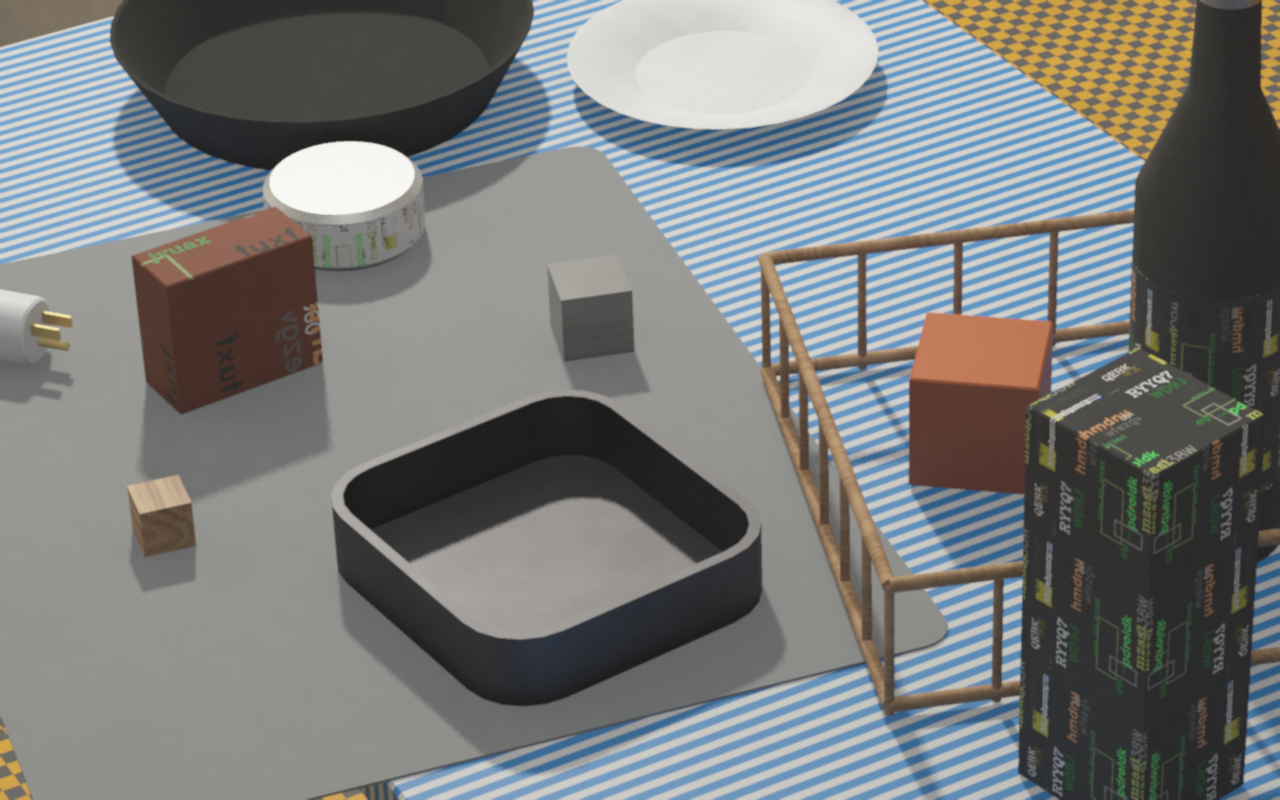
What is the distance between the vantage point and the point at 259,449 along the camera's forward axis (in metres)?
2.037

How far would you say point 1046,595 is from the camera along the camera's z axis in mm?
1737

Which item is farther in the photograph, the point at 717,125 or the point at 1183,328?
the point at 717,125

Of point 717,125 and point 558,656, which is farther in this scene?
point 717,125

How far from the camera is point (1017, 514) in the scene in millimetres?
1971

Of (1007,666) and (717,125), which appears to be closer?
(1007,666)

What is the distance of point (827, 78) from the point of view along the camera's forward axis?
232.1 cm

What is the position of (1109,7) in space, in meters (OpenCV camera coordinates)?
(0.431, -0.361, 3.782)

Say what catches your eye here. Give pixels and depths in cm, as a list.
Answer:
- can (350, 202): 216.8 cm
- tray (547, 546): 195.3 cm

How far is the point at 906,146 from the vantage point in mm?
2273

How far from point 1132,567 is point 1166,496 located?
0.038 meters

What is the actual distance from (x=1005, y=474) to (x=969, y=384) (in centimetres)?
5.3

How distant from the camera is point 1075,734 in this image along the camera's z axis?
1759 millimetres

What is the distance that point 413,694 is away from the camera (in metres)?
1.864

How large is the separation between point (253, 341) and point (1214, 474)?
583 mm

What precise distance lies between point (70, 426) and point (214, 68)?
1.216 feet

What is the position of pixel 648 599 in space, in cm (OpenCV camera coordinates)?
(0.4, 9.0, 186.1)

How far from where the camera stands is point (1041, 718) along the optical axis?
177.4cm
